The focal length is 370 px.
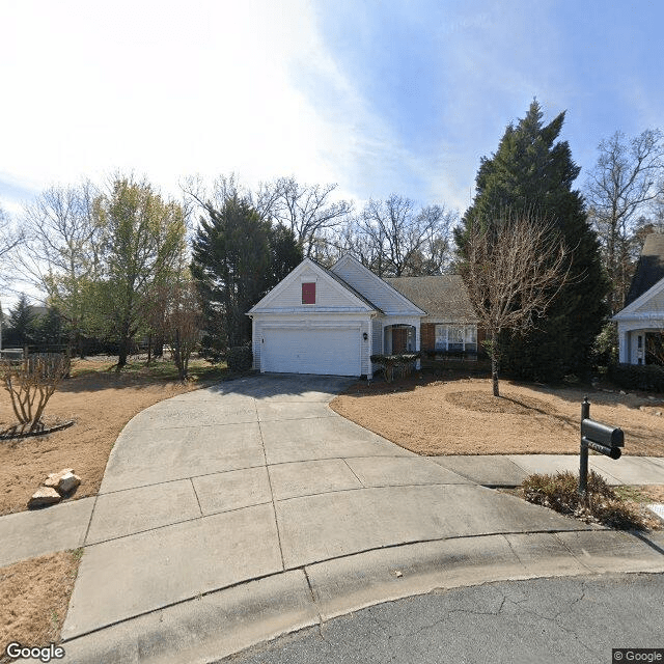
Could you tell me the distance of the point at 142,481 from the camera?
17.7ft

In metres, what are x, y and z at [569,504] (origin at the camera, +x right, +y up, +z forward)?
(2.99, -2.18, 4.62)

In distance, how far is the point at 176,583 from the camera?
329 centimetres

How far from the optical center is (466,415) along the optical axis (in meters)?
9.59

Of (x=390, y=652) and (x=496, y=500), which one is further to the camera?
(x=496, y=500)

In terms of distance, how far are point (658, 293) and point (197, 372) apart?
21.6 metres

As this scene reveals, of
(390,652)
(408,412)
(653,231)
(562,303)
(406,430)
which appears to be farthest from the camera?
(653,231)

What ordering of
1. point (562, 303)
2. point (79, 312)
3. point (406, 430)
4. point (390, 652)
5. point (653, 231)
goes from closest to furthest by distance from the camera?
point (390, 652), point (406, 430), point (562, 303), point (79, 312), point (653, 231)

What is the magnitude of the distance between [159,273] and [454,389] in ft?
57.7

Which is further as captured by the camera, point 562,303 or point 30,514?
point 562,303

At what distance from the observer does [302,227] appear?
113 feet

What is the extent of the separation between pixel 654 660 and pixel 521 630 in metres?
0.85

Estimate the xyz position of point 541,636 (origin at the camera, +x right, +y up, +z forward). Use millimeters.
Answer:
(1564, -2279, 2742)

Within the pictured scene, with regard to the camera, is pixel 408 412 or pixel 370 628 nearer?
pixel 370 628

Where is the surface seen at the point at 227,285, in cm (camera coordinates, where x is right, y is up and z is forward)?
(-615, 272, 2161)

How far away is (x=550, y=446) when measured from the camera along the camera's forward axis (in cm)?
701

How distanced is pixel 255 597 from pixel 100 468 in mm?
4109

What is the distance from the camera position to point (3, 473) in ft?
19.0

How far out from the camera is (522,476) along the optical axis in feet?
18.2

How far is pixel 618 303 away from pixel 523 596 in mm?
33523

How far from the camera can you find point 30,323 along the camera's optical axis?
32312 millimetres

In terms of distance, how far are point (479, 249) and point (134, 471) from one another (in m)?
13.9

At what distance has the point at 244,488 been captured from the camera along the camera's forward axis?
512 centimetres
